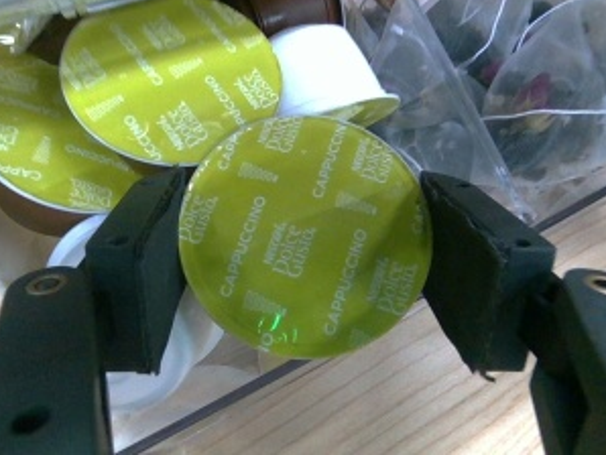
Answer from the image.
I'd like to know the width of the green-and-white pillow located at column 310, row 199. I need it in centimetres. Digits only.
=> not in the image
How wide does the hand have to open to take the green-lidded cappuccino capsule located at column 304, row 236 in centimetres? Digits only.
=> 4.9
